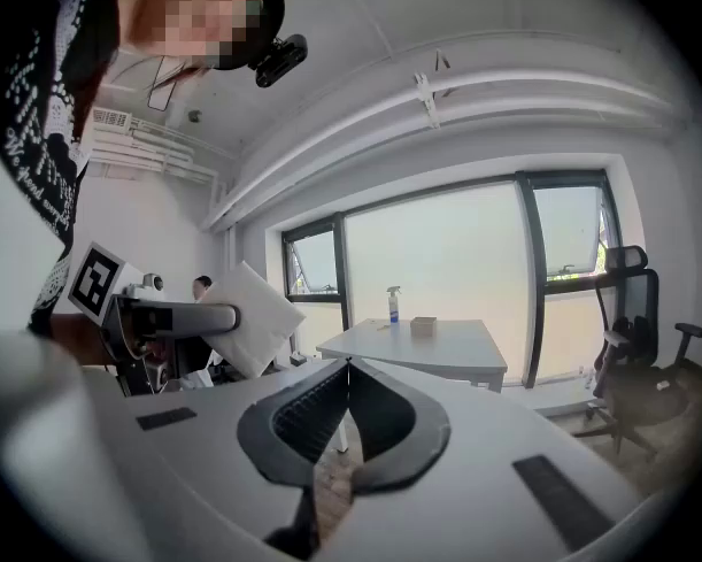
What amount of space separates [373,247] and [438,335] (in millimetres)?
1030

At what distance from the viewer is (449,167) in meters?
0.934

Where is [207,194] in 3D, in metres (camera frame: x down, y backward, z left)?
(-1.336, -2.080, 2.244)

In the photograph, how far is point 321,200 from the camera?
1487 millimetres

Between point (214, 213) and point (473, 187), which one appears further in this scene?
point (214, 213)

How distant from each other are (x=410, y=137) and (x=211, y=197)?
260.6 centimetres

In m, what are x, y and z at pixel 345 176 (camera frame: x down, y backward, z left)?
(-0.890, -1.344, 0.048)

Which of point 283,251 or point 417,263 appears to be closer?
point 417,263

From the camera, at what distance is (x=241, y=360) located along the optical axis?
142 millimetres

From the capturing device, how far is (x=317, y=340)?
2.032m

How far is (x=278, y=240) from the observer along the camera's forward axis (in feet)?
6.941

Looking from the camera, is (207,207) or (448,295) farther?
(207,207)

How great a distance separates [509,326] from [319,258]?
1.970m

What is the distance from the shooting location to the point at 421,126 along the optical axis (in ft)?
2.685

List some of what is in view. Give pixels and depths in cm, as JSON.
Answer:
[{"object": "spray bottle", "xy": [393, 306], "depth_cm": 108.5}]

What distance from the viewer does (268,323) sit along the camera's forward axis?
0.161 m

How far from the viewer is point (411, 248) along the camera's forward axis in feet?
4.728

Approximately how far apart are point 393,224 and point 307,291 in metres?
1.319
